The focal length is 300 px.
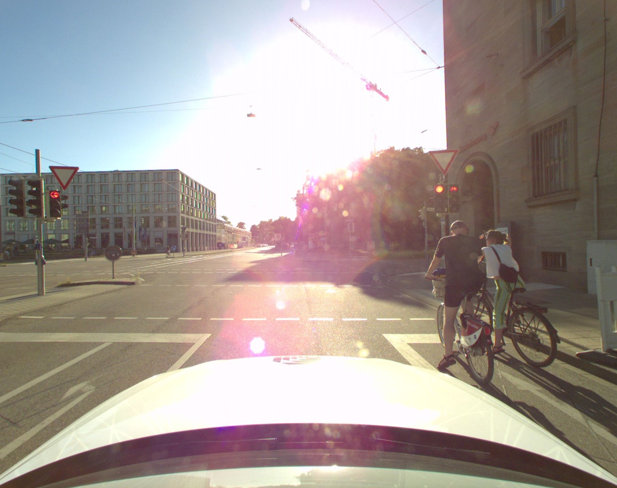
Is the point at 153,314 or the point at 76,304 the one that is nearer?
the point at 153,314

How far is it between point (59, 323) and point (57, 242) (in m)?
94.3

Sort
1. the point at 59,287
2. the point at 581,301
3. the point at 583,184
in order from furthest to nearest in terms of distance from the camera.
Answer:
the point at 59,287, the point at 583,184, the point at 581,301

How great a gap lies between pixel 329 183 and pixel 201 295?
126 ft

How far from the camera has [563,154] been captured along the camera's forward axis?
28.1 ft

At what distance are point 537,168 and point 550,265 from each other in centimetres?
294

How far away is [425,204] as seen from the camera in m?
41.4

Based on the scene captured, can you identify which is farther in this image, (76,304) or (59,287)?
(59,287)

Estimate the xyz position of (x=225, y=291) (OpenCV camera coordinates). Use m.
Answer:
(-2.79, 1.56, 9.69)

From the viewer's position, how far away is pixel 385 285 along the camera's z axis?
11.6 meters

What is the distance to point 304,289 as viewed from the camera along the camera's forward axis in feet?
34.2

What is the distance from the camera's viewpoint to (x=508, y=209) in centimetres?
1082

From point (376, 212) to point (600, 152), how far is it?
3536 cm

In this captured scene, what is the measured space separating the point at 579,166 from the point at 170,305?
1124cm

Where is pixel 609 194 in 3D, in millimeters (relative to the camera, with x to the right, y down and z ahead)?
(7113, -1154, 7447)

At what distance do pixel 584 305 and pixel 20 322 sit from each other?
38.0 feet

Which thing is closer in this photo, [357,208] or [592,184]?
[592,184]

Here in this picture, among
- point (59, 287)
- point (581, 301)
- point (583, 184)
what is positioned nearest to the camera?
point (581, 301)

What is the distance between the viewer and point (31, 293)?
9543 mm

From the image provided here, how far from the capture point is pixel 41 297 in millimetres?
8269

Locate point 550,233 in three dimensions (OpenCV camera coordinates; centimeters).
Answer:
(706, -30, 914)

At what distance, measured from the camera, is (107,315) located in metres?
6.40

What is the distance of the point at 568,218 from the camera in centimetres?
853
